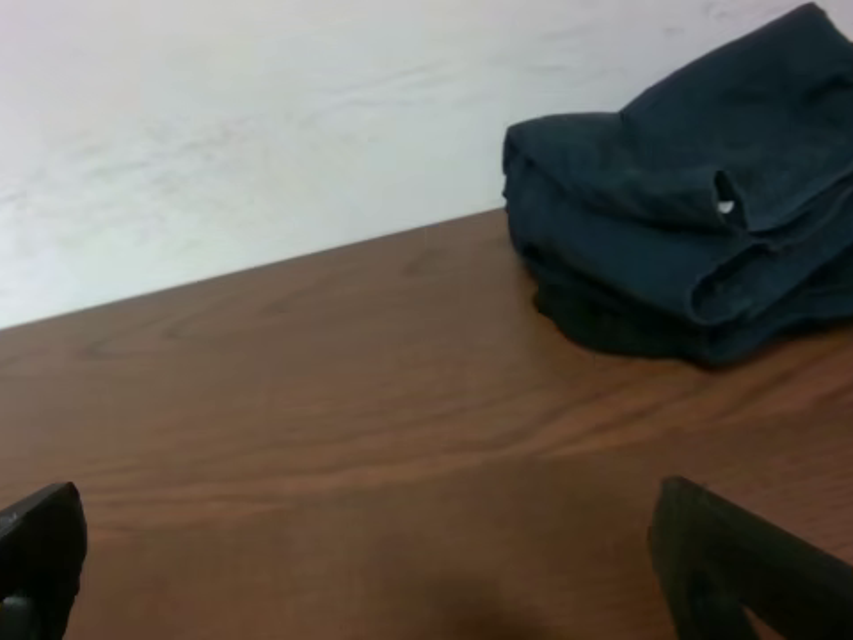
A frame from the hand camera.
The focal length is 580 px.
**Question:** Compute the lateral displacement of the navy garment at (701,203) from the center of the fingertips. (in millimeters) Answer in a sentence.
**Answer:** Measured left/right from the fingertips, the navy garment sits 172 mm to the right.

**Question:** How far past the fingertips, in the pointing direction, is the navy garment (millimeters)? Answer in a sentence.
**Answer:** Projected onto the approach axis, the distance from the fingertips to the navy garment comes to 220 mm.

